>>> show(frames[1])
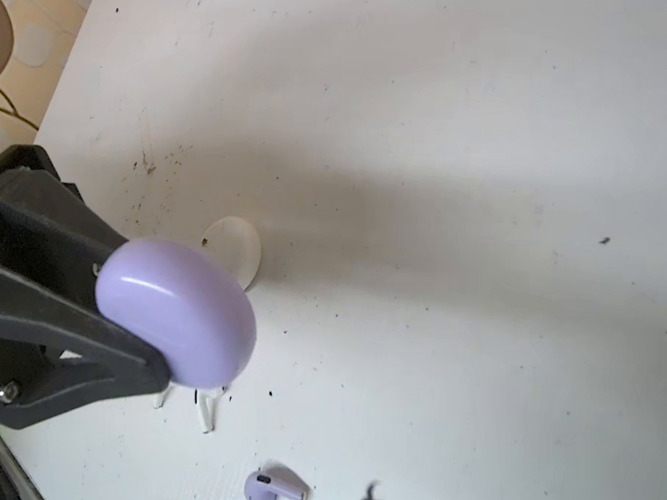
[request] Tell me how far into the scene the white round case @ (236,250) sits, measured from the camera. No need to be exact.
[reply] ~29 cm
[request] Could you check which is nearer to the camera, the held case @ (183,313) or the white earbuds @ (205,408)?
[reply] the held case
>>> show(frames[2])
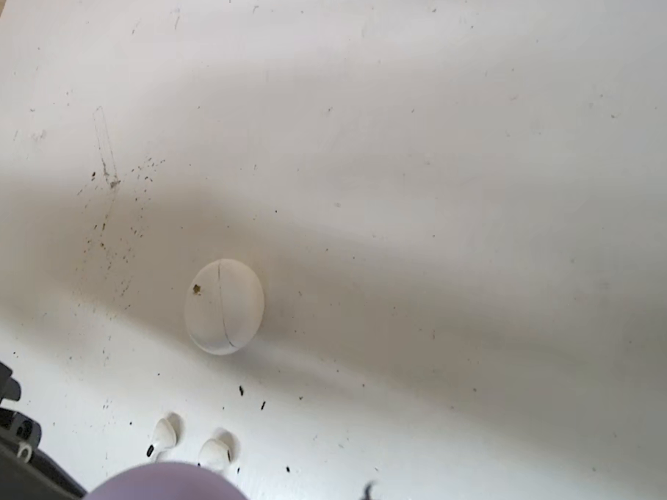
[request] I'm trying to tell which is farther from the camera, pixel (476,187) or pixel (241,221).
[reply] pixel (241,221)
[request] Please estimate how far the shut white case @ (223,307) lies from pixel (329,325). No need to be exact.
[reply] ~6 cm
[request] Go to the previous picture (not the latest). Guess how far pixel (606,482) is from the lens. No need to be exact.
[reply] ~18 cm
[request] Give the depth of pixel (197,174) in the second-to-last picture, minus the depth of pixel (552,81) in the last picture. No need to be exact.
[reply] 14 cm
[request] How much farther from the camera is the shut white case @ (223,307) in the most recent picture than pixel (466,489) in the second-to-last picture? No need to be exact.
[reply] 6 cm
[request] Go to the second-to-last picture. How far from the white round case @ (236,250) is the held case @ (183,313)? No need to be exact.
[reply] ~17 cm
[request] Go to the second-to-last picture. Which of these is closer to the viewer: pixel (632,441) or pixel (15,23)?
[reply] pixel (632,441)
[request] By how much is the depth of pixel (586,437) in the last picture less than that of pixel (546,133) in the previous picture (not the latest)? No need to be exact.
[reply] 4 cm
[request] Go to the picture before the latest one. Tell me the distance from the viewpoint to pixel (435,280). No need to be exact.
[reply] ~23 cm
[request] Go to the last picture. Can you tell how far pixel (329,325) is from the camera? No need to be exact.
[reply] ~25 cm
